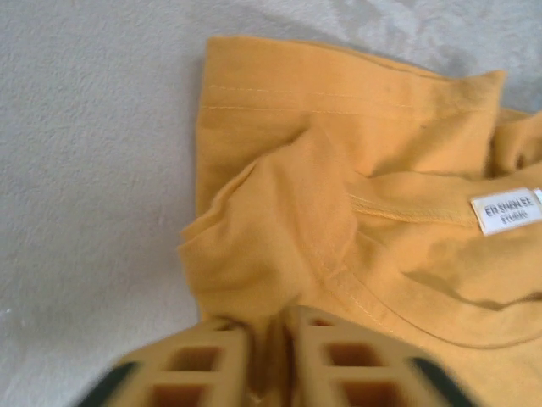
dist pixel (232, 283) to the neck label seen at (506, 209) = 14 cm.
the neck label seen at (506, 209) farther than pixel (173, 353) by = 9 cm.
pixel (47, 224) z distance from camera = 9 cm.
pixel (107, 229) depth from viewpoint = 10 cm.
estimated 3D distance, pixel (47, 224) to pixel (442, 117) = 16 cm.
